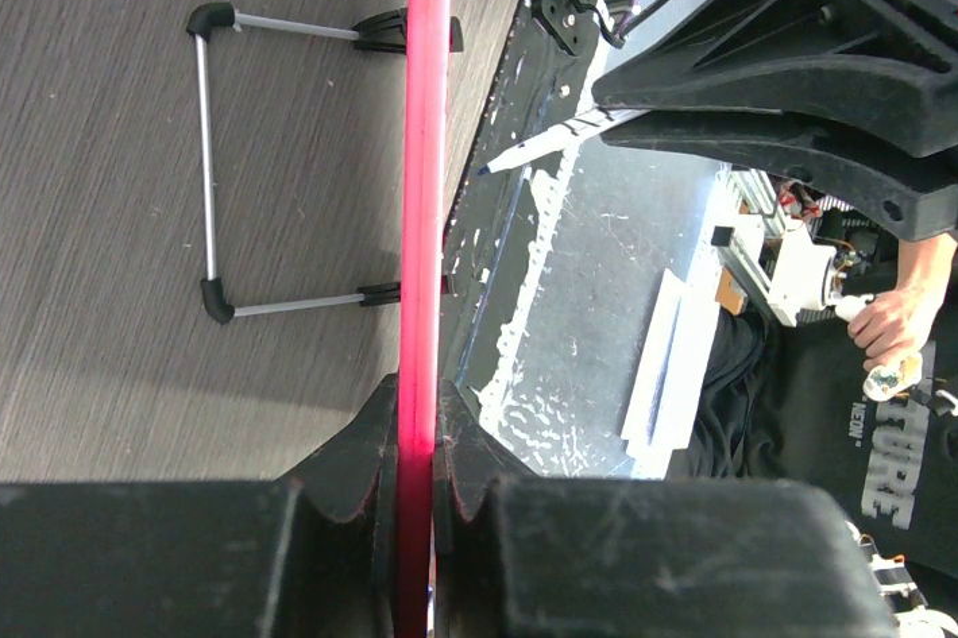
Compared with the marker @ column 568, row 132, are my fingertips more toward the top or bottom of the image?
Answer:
Bottom
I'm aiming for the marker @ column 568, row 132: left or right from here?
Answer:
Right
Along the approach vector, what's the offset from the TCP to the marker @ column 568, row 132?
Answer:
5 in
